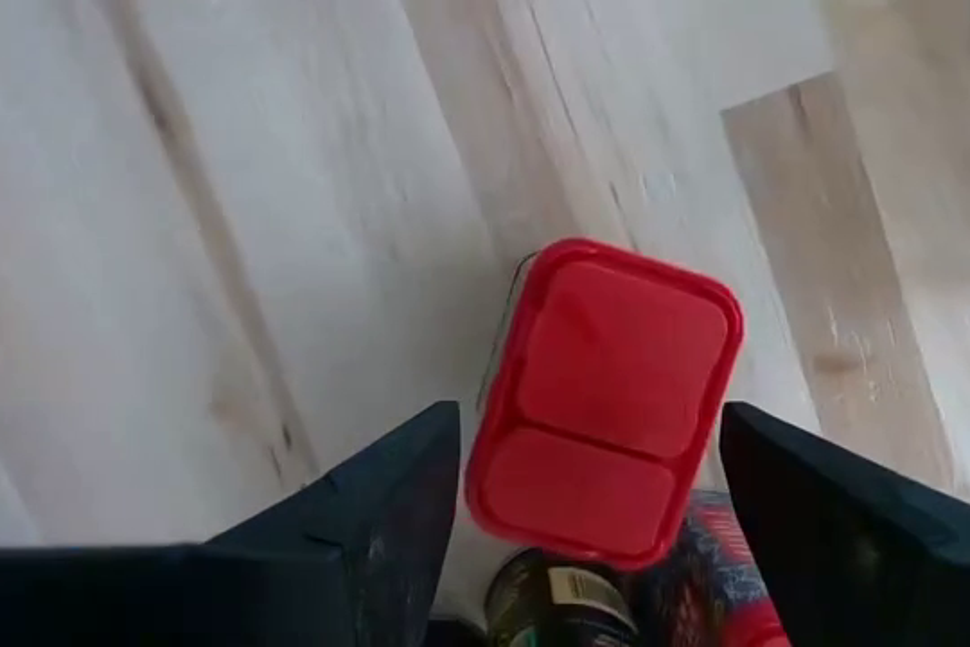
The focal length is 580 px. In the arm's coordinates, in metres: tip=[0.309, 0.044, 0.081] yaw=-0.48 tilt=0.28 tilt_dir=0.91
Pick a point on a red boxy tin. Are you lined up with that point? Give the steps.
Red boxy tin: at (626, 329)
Going straight down, the gripper lands at: (588, 413)
Gap right in the picture ≈ 0.008 m
Gap up in the picture ≈ 0.017 m
Picture right, in the arm's axes = (cos(yaw), sin(yaw)) = (cos(-0.48), sin(-0.48)) = (0.887, -0.462)
Picture up, in the arm's axes = (-sin(yaw), cos(yaw)) = (0.462, 0.887)
Move = gap right · picture right + gap up · picture up = 0.008 · (0.887, -0.462) + 0.017 · (0.462, 0.887) = (0.015, 0.011) m
Goal = tip + move = (0.309, 0.044) + (0.015, 0.011) = (0.324, 0.055) m
Distance to move = √(0.015² + 0.011²) = 0.019 m
Lined up (within 0.02 m)? 0.019 < 0.02, so yes
